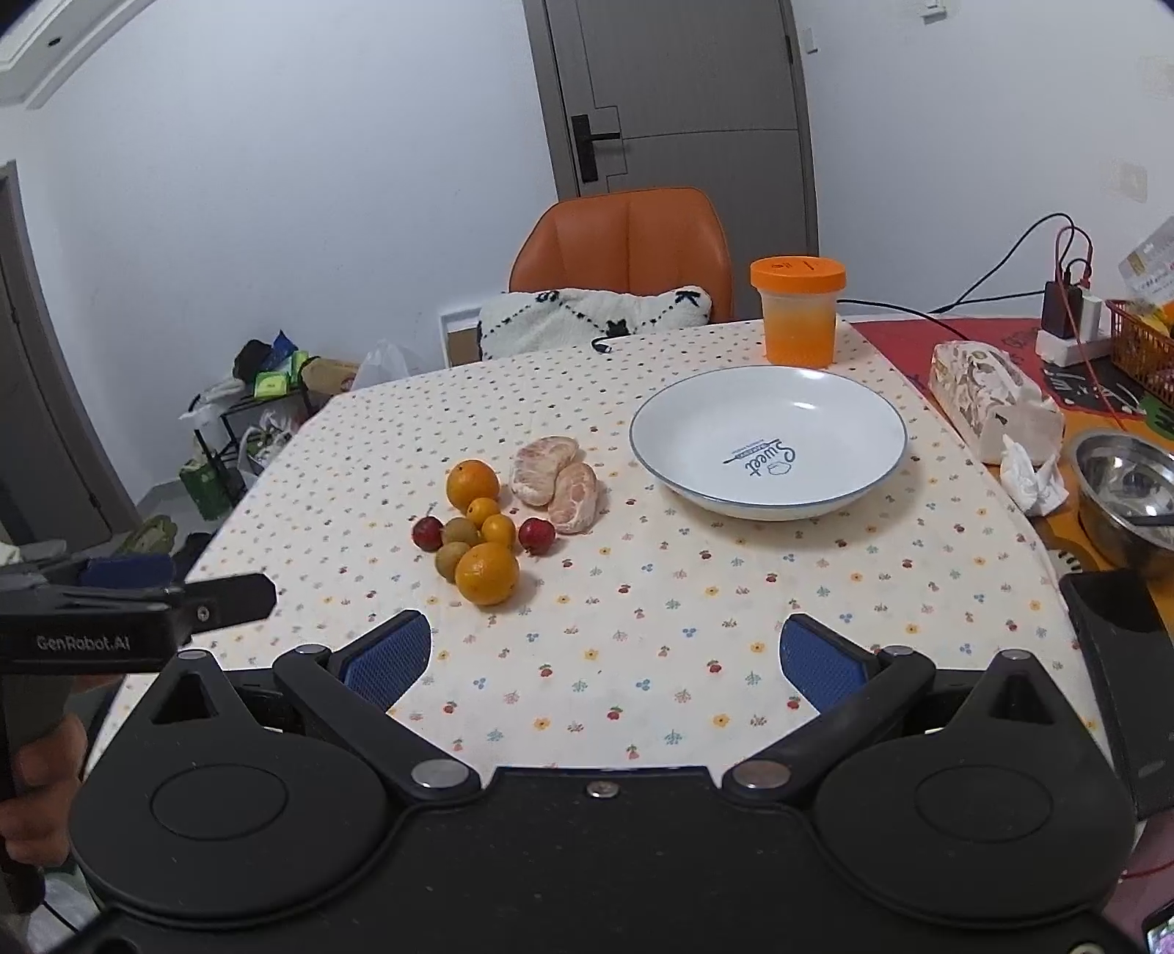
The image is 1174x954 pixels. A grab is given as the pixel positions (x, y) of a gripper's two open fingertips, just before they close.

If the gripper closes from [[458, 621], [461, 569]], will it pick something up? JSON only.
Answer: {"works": false, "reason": "slips"}

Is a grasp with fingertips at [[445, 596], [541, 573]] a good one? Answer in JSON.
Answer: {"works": true}

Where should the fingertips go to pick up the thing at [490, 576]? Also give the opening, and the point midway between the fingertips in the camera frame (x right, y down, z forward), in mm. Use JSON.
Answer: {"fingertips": [[437, 603], [549, 572]], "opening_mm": 75, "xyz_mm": [-70, 66, 338]}

